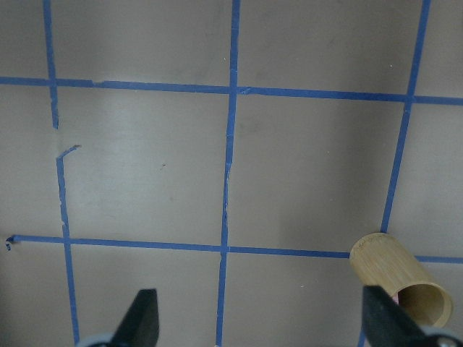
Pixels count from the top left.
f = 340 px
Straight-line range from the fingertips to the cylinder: 33.7 cm.
